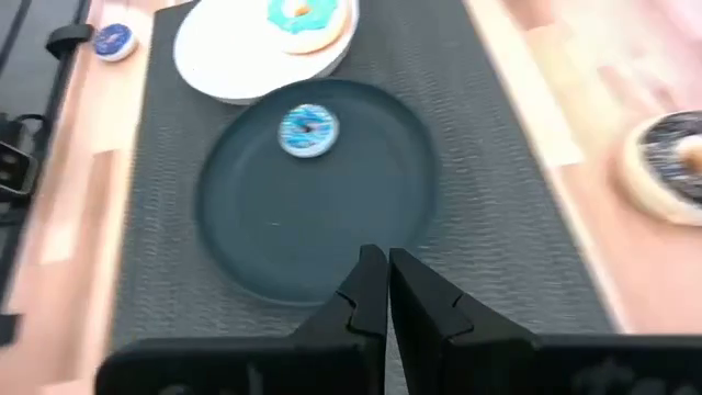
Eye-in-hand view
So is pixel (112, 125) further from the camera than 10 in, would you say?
Yes
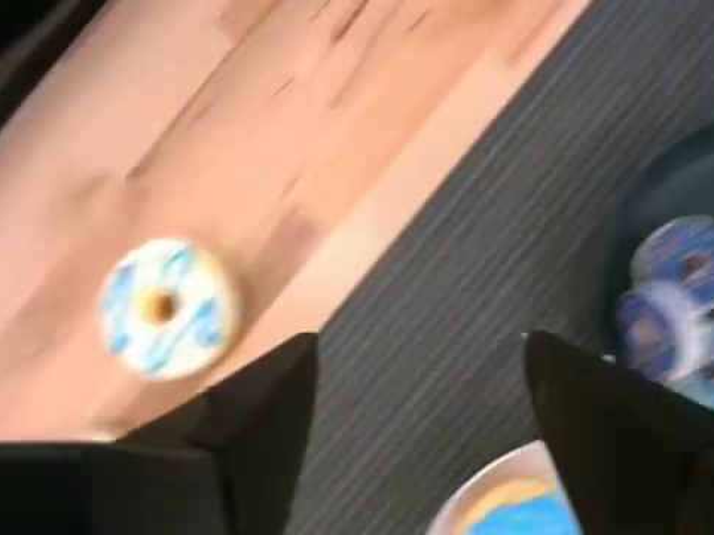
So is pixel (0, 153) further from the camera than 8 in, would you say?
Yes
